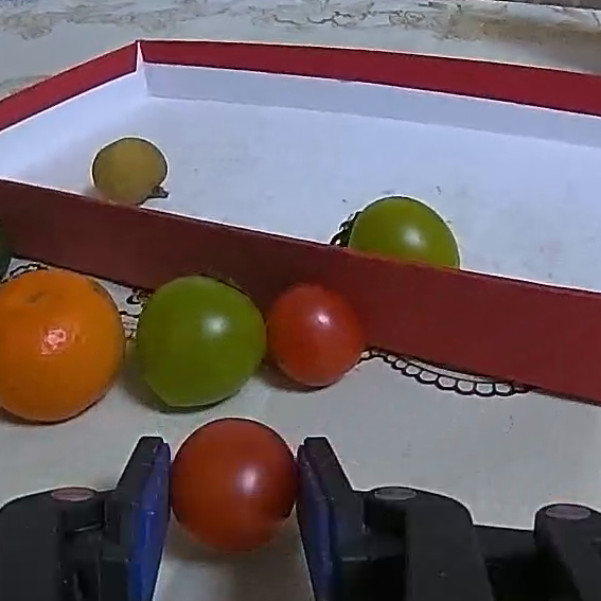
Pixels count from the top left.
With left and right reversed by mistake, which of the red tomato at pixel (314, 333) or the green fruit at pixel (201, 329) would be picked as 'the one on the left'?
the red tomato
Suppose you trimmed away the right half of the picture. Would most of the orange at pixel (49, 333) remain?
yes
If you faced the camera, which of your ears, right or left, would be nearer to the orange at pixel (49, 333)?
right
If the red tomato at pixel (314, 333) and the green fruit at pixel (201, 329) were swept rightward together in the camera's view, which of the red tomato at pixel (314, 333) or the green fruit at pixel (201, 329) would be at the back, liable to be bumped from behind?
the green fruit
